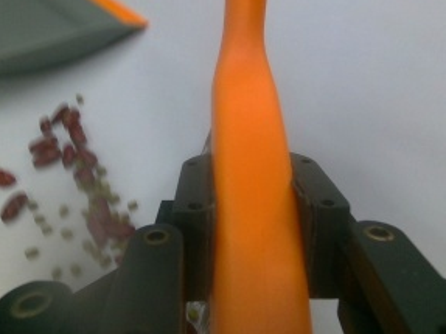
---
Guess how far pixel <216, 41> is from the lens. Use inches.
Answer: 9.4
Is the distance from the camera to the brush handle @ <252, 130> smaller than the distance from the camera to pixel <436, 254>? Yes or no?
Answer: Yes.
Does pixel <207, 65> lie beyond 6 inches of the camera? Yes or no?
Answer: Yes.
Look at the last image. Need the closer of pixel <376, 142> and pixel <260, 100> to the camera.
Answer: pixel <260, 100>
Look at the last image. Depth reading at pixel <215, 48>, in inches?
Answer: 9.2
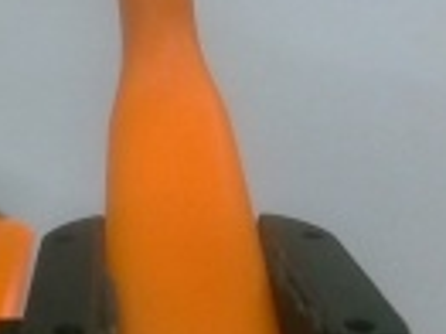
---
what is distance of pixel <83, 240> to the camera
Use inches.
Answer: 4.2
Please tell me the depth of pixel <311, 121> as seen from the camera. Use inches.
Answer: 10.3
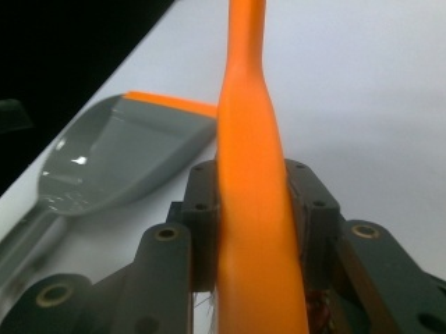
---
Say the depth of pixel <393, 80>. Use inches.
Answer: 7.5
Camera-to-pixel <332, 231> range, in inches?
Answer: 3.0
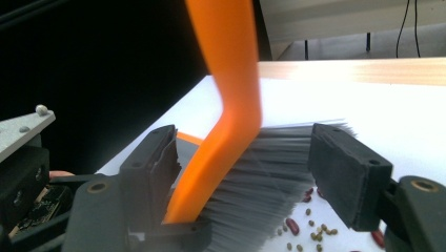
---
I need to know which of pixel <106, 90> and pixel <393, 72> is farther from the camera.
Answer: pixel <106, 90>
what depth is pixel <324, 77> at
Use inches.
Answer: 16.2
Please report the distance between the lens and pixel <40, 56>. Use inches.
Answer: 27.9
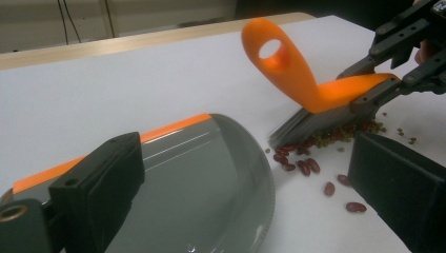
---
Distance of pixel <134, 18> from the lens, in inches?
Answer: 52.6
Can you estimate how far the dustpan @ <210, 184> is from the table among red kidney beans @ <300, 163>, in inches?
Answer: 3.5
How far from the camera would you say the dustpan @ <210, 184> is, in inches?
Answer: 7.6
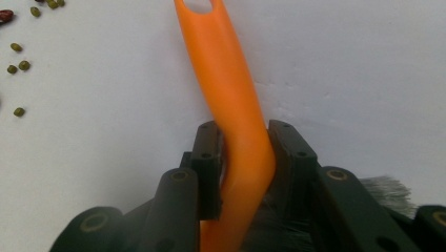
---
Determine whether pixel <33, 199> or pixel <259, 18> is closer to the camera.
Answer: pixel <33, 199>
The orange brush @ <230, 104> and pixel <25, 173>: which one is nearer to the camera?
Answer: orange brush @ <230, 104>
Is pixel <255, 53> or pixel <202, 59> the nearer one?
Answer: pixel <202, 59>
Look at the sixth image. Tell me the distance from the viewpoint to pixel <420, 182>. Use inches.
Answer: 4.1
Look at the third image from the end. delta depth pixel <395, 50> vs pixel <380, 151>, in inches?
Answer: 43.5
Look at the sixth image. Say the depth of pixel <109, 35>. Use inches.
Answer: 5.2
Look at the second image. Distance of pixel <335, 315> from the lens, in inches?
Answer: 3.2
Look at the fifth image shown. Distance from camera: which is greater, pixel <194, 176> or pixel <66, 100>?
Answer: pixel <66, 100>
